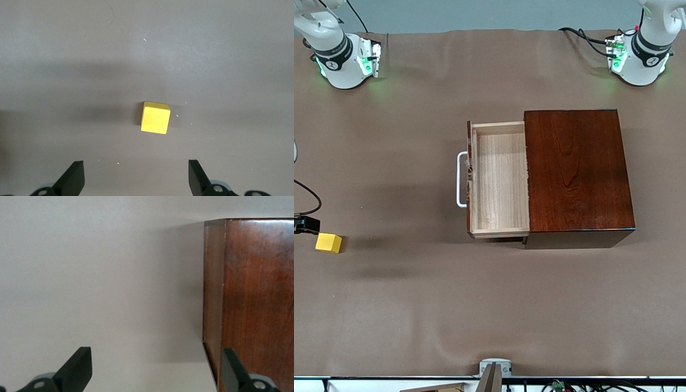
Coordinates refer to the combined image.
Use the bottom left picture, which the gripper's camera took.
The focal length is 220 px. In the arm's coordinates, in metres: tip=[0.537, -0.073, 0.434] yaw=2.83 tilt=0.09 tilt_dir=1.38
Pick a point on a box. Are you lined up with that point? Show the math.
Box: at (277, 307)
Where the gripper would land: (164, 269)
Gap right in the picture ~ 0.207 m
Gap up in the picture ~ -0.043 m
Picture right, in the arm's axes = (cos(yaw), sin(yaw)) = (cos(2.83), sin(2.83)) = (-0.952, 0.307)
Picture up, in the arm's axes = (-sin(yaw), cos(yaw)) = (-0.307, -0.952)
Move = gap right * picture right + gap up * picture up = 0.207 * (-0.952, 0.307) + (-0.043) * (-0.307, -0.952) = (-0.184, 0.104) m
Goal = tip + move = (0.537, -0.073) + (-0.184, 0.104) = (0.353, 0.031) m
Distance to move = sqrt((-0.184)**2 + 0.104**2) = 0.211 m
Lined up (within 0.02 m)? 0.211 >= 0.02, so no
